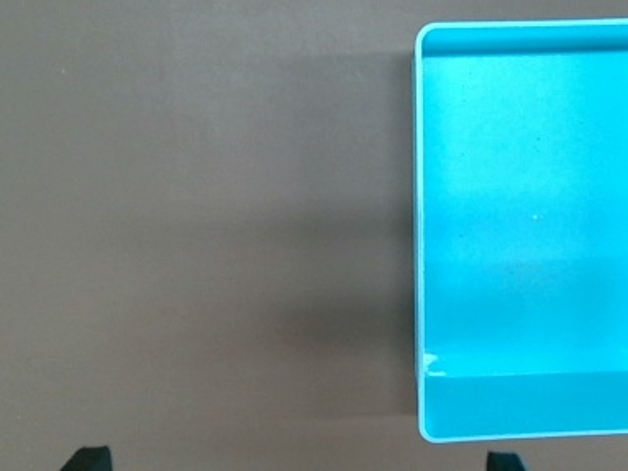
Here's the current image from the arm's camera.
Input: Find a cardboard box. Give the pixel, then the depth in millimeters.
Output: Not in frame
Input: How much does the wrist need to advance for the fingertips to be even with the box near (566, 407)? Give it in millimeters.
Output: 359 mm
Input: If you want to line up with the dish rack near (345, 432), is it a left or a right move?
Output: Dish rack not visible
